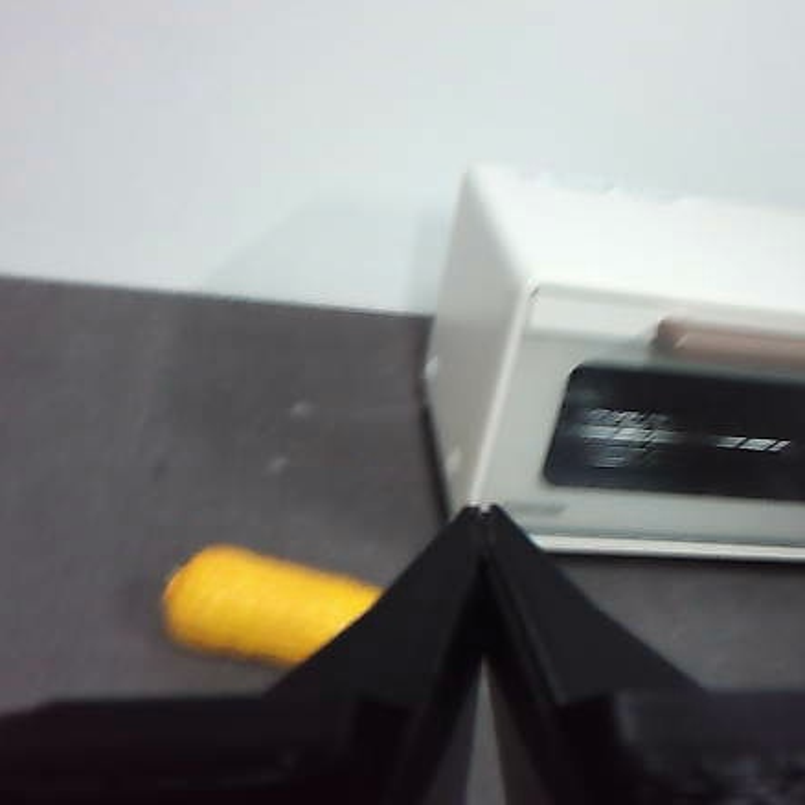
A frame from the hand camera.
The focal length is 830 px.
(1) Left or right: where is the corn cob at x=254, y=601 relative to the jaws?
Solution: left
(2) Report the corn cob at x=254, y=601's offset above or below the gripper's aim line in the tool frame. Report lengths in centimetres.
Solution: down by 19.0 centimetres
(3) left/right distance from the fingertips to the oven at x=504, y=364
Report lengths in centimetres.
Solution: right by 1.2 centimetres
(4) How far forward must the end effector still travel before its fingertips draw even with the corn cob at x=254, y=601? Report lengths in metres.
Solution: 0.250 metres
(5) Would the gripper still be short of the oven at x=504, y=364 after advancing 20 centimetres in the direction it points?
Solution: yep
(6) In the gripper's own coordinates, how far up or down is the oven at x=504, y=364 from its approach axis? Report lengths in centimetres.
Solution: down by 8.9 centimetres
